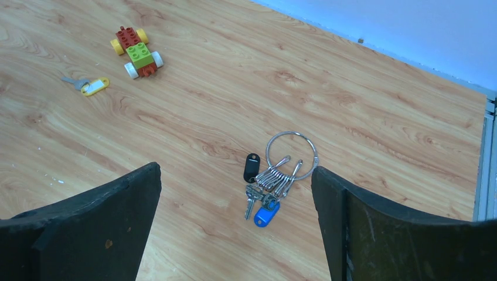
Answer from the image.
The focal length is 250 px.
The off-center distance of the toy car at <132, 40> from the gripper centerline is 0.199 m to the left.
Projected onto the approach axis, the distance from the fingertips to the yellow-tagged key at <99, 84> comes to 0.270 m.
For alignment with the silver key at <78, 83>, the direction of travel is left.
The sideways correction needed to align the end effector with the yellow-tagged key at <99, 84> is 0.251 m to the left.
